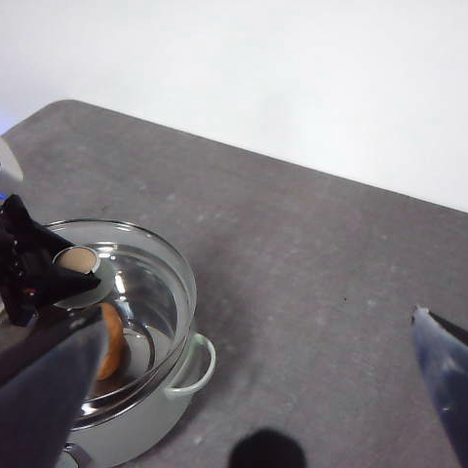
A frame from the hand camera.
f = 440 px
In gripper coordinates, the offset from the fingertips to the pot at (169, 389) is 9 centimetres left, 24 centimetres down and 25 centimetres forward.
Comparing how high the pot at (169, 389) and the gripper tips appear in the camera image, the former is lower.
